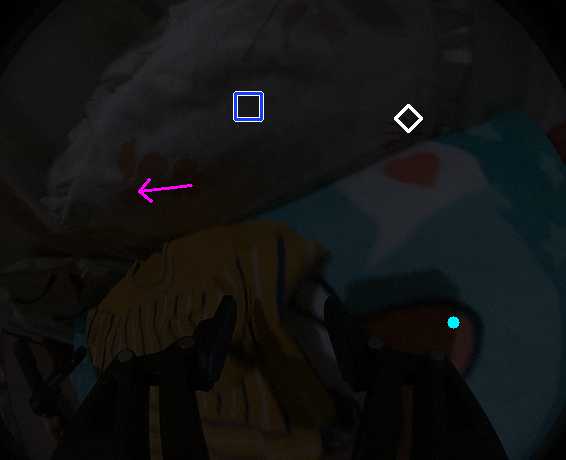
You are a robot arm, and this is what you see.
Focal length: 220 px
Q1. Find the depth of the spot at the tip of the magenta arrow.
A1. 15 cm

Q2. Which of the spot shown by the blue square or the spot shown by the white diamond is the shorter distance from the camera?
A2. the spot shown by the blue square

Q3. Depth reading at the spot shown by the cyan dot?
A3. 12 cm

